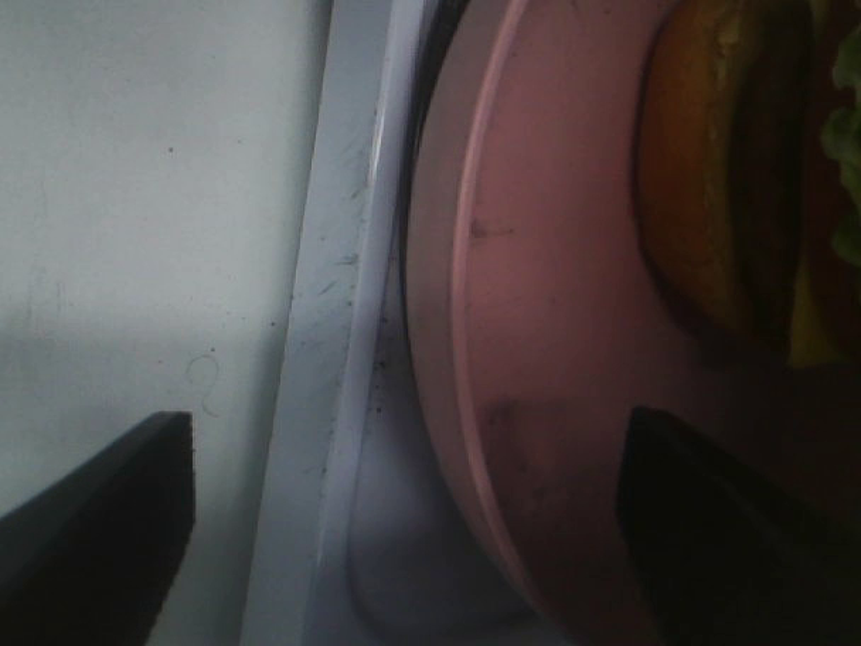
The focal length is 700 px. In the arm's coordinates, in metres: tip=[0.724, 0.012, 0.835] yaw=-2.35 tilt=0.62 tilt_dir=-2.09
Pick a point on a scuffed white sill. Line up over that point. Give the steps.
Scuffed white sill: pixel (339, 322)
Spot straight below the gripper: (221, 340)
Gap right in the image ~ 0.014 m
Gap up in the image ~ 0.012 m
Image right, in the arm's axes = (cos(yaw), sin(yaw)) = (cos(-2.35), sin(-2.35)) = (-0.703, -0.711)
Image up, in the arm's axes = (-sin(yaw), cos(yaw)) = (0.711, -0.703)
Move = gap right * image right + gap up * image up = 0.014 * (-0.703, -0.711) + 0.012 * (0.711, -0.703) = (-0.001, -0.018) m
Goal = tip + move = (0.724, 0.012) + (-0.001, -0.018) = (0.723, -0.006) m
Distance to move = sqrt((-0.001)**2 + (-0.018)**2) = 0.018 m
Lined up to begin with (within 0.02 m)? 0.018 < 0.02, so yes
